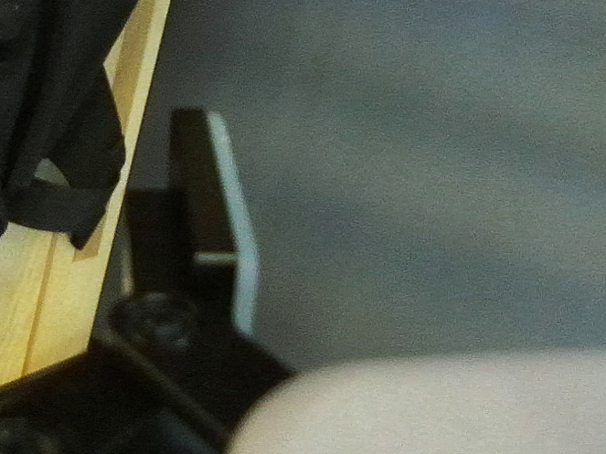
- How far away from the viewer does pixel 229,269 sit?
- Around 11.0cm
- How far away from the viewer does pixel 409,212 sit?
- Around 77.2cm
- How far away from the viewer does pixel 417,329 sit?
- Around 78.0cm
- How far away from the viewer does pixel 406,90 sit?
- Around 76.1cm
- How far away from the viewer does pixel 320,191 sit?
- Around 79.1cm
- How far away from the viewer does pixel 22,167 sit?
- Around 39.8cm
